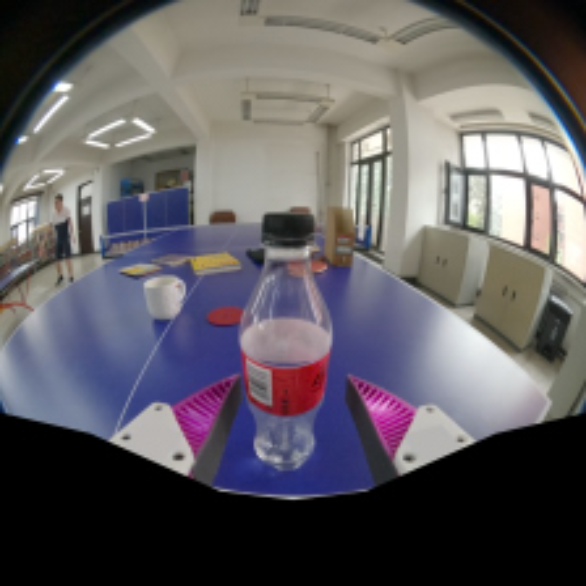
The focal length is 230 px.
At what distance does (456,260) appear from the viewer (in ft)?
7.74

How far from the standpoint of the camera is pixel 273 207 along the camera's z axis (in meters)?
6.32

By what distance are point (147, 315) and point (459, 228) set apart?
175.92 inches

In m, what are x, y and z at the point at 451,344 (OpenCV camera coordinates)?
(0.356, 0.117, 0.415)

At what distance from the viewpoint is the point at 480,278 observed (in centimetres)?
232.9

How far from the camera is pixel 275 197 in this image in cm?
621.7

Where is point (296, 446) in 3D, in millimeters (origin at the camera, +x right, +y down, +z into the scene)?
(3, 150, 186)

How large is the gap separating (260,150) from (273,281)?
682.9 cm

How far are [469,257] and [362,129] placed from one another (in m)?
3.94

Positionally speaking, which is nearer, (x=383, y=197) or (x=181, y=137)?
(x=383, y=197)

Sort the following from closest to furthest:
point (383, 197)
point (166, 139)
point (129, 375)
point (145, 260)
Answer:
1. point (129, 375)
2. point (145, 260)
3. point (383, 197)
4. point (166, 139)

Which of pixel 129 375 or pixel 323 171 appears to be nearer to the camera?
pixel 129 375

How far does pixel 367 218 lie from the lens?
5.05 metres

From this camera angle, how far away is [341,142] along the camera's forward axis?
5.49 metres

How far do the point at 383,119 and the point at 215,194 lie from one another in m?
4.78

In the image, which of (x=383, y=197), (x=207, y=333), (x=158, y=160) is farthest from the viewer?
(x=158, y=160)

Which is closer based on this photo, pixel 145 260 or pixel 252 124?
pixel 145 260

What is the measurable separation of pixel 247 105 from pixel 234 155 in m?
2.27

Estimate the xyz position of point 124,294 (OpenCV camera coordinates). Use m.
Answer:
(-0.587, 0.007, 0.633)

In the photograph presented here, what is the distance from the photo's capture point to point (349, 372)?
0.35 m

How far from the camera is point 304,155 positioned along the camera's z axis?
5887mm

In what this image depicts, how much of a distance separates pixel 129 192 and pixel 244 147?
4860 mm

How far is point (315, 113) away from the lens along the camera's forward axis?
3843 mm
